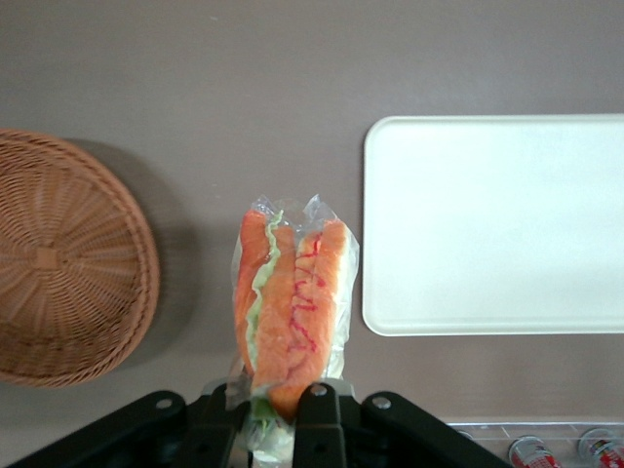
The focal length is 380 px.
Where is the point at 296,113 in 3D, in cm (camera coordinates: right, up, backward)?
(-2.0, 14.5, -43.5)

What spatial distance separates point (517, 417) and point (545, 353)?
0.099 m

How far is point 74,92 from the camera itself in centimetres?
43.0

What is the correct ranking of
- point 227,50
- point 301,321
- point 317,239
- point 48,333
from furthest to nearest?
point 48,333 > point 227,50 > point 317,239 > point 301,321

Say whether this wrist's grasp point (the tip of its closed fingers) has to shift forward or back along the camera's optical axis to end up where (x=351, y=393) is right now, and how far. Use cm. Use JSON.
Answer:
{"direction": "back", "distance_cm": 4.0}

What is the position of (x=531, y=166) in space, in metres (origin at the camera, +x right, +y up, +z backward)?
(0.257, 0.086, -0.444)

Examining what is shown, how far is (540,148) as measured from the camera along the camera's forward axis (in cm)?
44.1

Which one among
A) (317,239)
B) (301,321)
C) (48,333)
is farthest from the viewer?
(48,333)

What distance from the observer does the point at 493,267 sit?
0.468 m

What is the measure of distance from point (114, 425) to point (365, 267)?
384 millimetres

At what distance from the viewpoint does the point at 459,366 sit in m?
0.496

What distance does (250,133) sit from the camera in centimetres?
43.9

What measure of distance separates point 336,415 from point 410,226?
376 millimetres

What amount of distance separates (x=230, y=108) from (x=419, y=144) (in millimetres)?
223

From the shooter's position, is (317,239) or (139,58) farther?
(139,58)

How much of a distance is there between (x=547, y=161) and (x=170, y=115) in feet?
1.459

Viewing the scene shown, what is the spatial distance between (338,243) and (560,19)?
439 mm

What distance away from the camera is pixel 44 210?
1.437ft

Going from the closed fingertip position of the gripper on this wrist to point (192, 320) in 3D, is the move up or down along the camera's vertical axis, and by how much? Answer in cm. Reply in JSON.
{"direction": "down", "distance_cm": 5.2}

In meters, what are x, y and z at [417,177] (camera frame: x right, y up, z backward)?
(0.122, 0.072, -0.446)

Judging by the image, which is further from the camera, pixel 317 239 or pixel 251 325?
pixel 317 239

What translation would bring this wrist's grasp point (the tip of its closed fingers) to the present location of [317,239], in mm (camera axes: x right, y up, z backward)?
(13, 52, 4)

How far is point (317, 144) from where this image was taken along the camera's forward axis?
1.451 feet

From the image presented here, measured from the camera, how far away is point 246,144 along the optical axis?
44.2 cm

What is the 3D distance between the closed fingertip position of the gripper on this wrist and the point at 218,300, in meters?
0.334

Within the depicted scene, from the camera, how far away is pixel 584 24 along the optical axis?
1.366 ft
